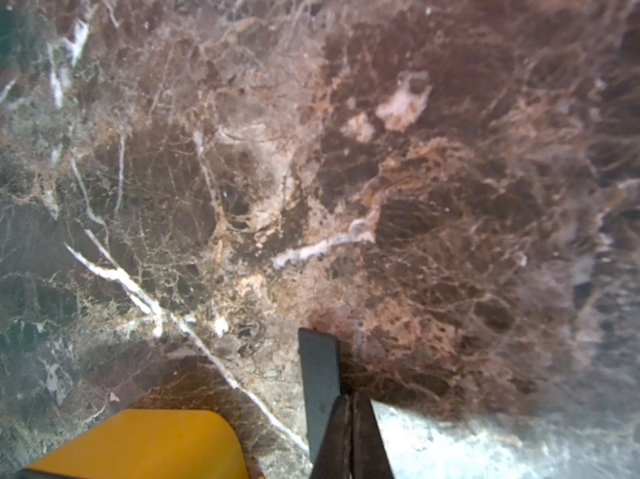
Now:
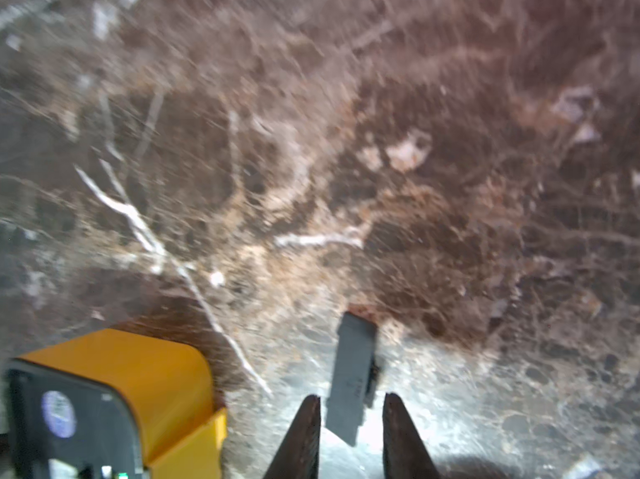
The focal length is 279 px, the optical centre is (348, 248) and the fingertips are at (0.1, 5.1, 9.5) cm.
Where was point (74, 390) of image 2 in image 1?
out of view
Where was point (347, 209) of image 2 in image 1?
[345, 200]
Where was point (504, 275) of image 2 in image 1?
[579, 221]
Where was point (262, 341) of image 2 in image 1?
[285, 388]
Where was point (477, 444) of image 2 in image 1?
[602, 472]
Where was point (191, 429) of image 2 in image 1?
out of view
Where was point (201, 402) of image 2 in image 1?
[231, 476]
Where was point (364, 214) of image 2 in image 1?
[367, 199]
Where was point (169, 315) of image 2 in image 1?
[181, 380]
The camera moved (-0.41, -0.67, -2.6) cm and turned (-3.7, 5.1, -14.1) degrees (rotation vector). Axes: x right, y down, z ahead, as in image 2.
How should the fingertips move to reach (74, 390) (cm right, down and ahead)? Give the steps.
In image 1: out of view, so can't triangulate
Depth ≈ 13.3 cm
Right of the camera ≈ -13.1 cm
Down from the camera ≈ 6.3 cm
Offset = (right, down, depth) - fingertips = (-13.1, 6.3, 13.3) - (0.1, 5.1, 9.5) = (-13.2, 1.2, 3.8) cm
Is that point where the fingertips would close? no
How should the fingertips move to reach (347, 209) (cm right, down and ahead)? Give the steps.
In image 1: (345, 200)
Lens distortion: small
With the camera's turn undone = (345, 200) rotated by (3.7, -5.1, 14.1) degrees = (334, 179)
Disparity in y = 179 - 209 = -30 px
Pixels from centre = 179 - 248 = -69 px
Depth = (focal length * move down - pixels from centre * move ahead) / disparity = (279 * (-0.67) - (-69) * (-2.6)) / (-30) = (-186.93 - 179.4) / (-30) = -366.33 / (-30) = 12.2 cm
Right of the camera = (x - centre x) * depth / focal length = (347 - 348) * 12.2 / 279 = 0.0 cm
Down from the camera = (y - centre y) * depth / focal length = (209 - 248) * 12.2 / 279 = -1.7 cm
Offset = (right, down, depth) - fingertips = (0.0, -1.7, 12.2) - (0.1, 5.1, 9.5) = (-0.1, -6.8, 2.7) cm
Is that point where the fingertips would close? no
